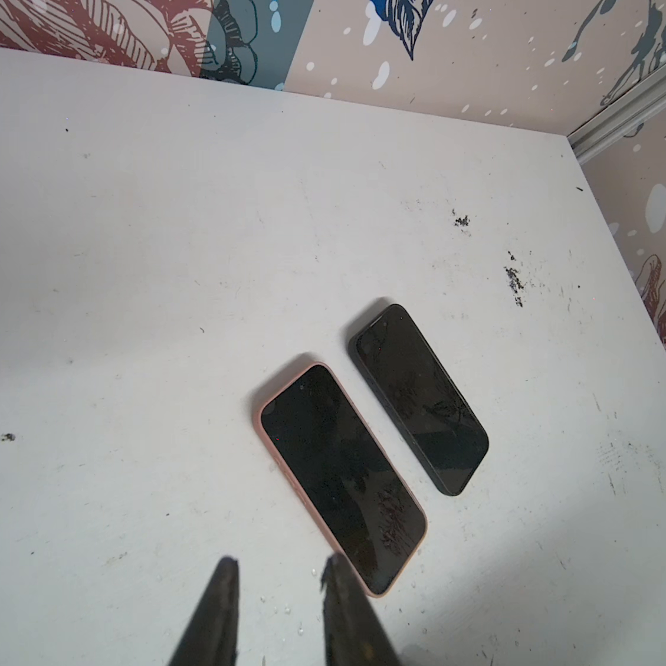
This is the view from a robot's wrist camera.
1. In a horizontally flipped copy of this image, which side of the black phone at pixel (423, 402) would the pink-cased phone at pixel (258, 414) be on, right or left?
right
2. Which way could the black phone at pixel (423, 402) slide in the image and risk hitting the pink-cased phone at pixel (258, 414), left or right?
left
